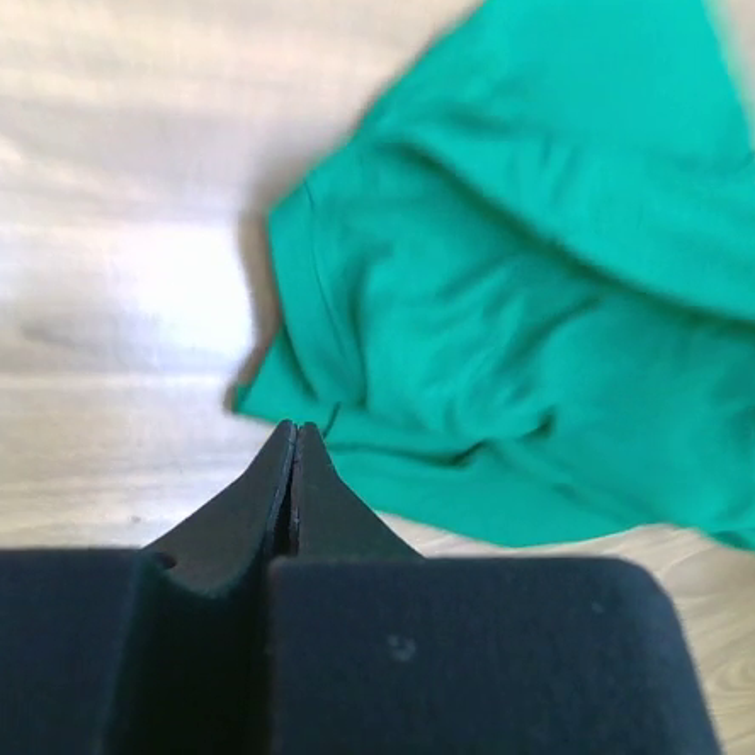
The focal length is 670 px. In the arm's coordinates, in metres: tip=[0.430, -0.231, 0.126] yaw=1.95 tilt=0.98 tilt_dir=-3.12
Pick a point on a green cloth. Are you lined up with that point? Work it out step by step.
Green cloth: at (567, 329)
Going straight down, the gripper lands at: (173, 411)
Offset right in the image ≈ 0.177 m
Offset up in the image ≈ 0.033 m
Image right, in the arm's axes = (cos(yaw), sin(yaw)) = (cos(1.95), sin(1.95)) = (-0.370, 0.929)
Image up, in the arm's axes = (-sin(yaw), cos(yaw)) = (-0.929, -0.370)
Move = offset right × image right + offset up × image up = 0.177 × (-0.370, 0.929) + 0.033 × (-0.929, -0.370) = (-0.096, 0.152) m
Goal = tip + move = (0.430, -0.231) + (-0.096, 0.152) = (0.334, -0.079) m
Length of the move = √((-0.096)² + 0.152²) = 0.180 m
Lined up (within 0.02 m)? 0.180 ≥ 0.02, so no
